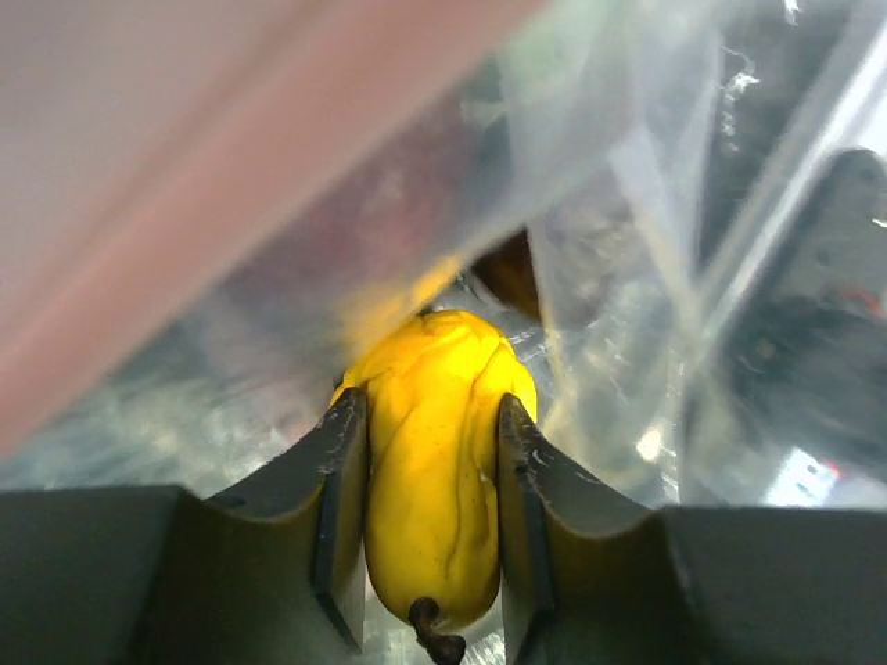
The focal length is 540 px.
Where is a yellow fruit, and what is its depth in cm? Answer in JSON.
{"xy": [435, 380], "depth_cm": 12.9}
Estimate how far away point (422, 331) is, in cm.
14.1
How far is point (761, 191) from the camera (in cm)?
23.8
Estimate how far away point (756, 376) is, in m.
0.235
